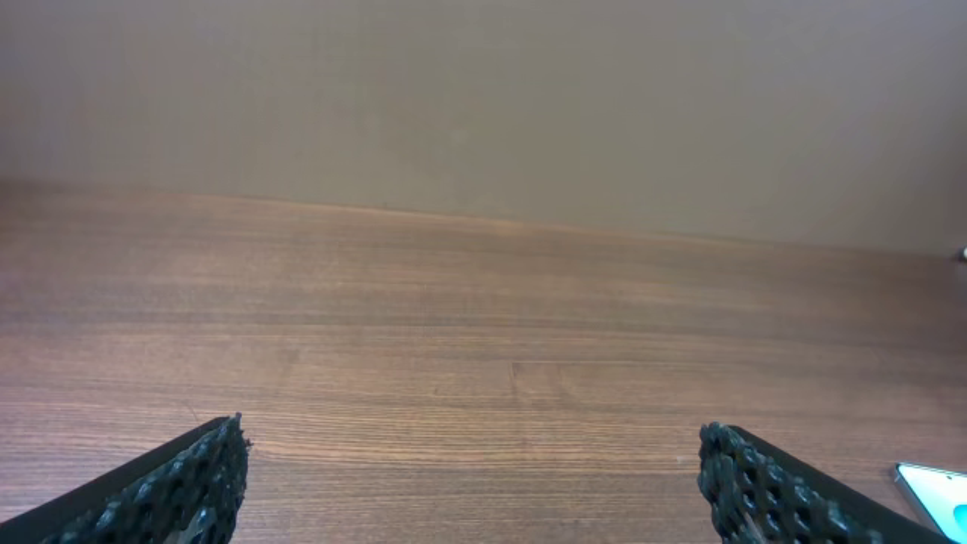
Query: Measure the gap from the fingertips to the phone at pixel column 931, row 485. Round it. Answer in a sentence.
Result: The Euclidean distance from the gripper fingertips to the phone at pixel column 931, row 485 is 39 cm.
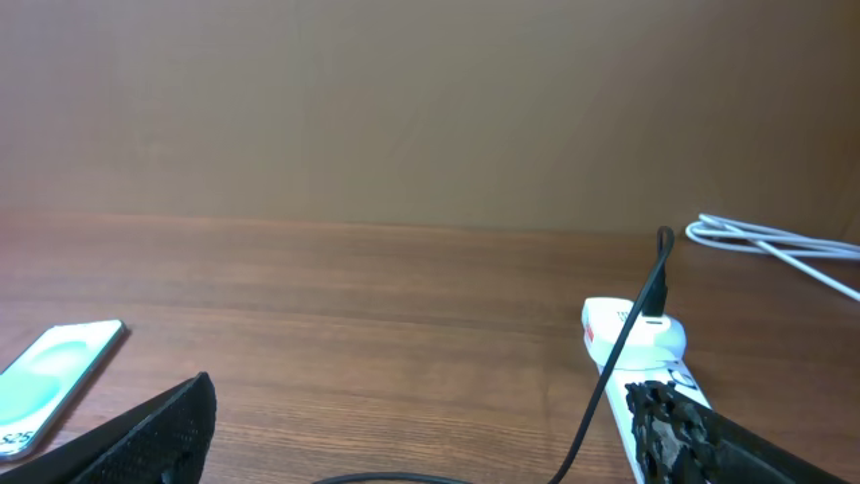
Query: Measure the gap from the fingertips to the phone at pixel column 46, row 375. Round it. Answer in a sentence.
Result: The Euclidean distance from the gripper fingertips to the phone at pixel column 46, row 375 is 41 cm.
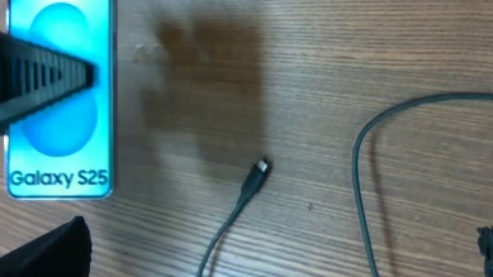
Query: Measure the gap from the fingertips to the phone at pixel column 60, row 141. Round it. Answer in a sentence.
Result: The Euclidean distance from the gripper fingertips to the phone at pixel column 60, row 141 is 20 cm.
